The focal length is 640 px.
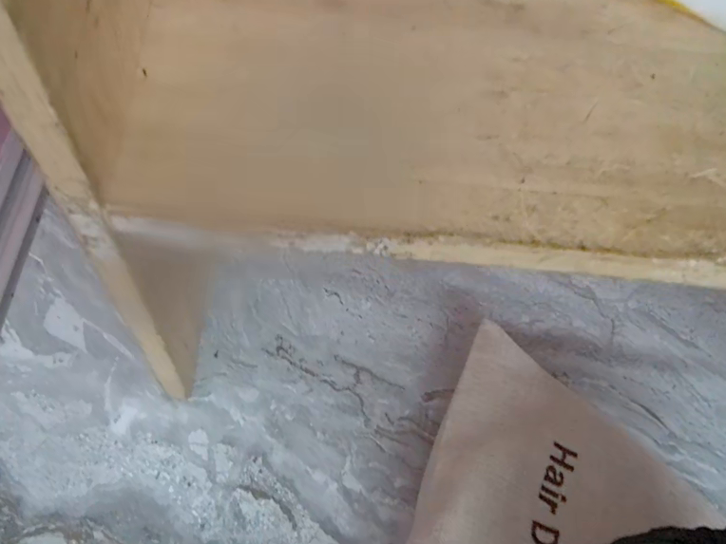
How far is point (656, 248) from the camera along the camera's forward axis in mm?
202

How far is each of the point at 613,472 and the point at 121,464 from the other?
10.45 inches

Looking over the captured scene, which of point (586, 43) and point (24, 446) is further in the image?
point (24, 446)

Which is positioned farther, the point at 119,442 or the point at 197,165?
the point at 119,442

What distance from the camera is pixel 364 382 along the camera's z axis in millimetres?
397

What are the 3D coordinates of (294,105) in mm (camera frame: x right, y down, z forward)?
(-23, -51, 208)

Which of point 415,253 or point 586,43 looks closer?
point 415,253

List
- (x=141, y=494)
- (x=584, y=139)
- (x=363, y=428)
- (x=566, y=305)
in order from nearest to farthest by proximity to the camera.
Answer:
1. (x=584, y=139)
2. (x=141, y=494)
3. (x=363, y=428)
4. (x=566, y=305)

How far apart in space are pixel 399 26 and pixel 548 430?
21.0 cm

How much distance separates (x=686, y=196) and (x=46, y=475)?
34.1 cm

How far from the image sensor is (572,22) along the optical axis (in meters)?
0.237

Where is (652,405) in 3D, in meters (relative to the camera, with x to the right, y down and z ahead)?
(0.181, 0.078, 0.413)

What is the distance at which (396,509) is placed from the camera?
36.9 centimetres

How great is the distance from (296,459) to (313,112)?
22.5 cm

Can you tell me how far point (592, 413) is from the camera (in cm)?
35.2

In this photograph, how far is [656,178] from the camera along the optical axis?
0.698 ft

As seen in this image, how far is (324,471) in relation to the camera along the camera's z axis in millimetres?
372

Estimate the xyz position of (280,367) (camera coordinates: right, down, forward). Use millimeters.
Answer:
(-51, 55, 394)

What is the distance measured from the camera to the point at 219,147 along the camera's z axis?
7.81 inches

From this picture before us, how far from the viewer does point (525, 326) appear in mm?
425

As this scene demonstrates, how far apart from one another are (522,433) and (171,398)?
0.658 ft

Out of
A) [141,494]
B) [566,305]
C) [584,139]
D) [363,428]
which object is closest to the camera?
[584,139]

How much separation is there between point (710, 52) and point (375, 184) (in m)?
0.137
